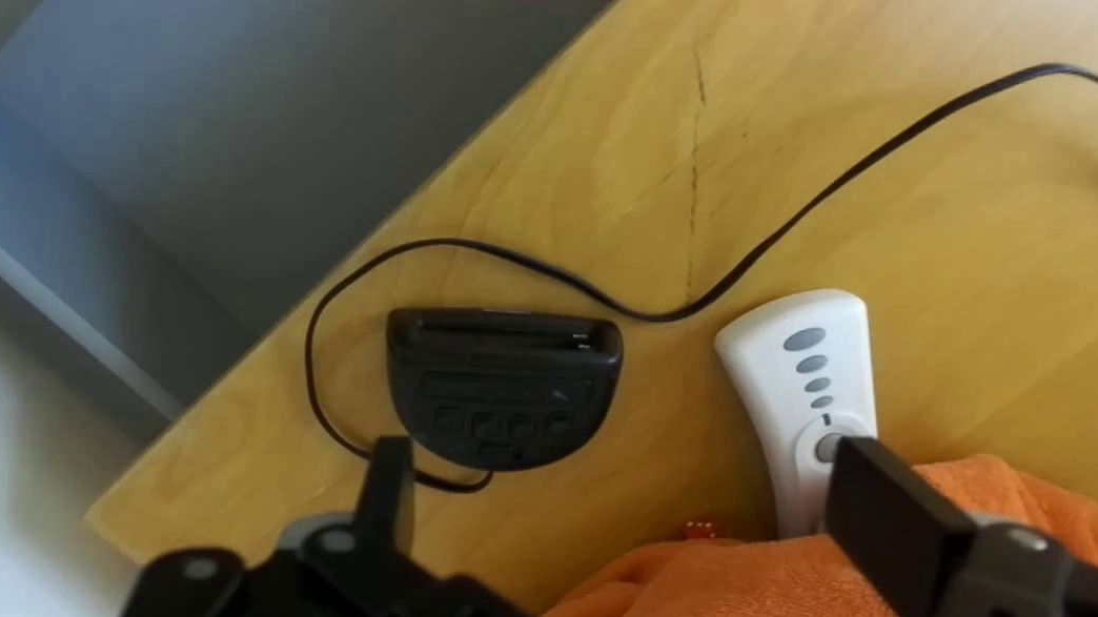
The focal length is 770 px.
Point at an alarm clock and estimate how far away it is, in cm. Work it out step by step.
Pixel: (505, 383)
Edge pixels: (389, 384), (612, 399)
Apparent span = √((612 − 389)² + (399 − 384)²) = 224 px
Actual span ≈ 9.2 cm
Distance from the camera = focal length × actual span / apparent span = 770 × 9.2 / 224 = 31.6 cm
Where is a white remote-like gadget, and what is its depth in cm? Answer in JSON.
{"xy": [799, 369], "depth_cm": 32.4}
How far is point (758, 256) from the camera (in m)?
0.34
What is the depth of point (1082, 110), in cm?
32.8
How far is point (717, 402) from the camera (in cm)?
36.3
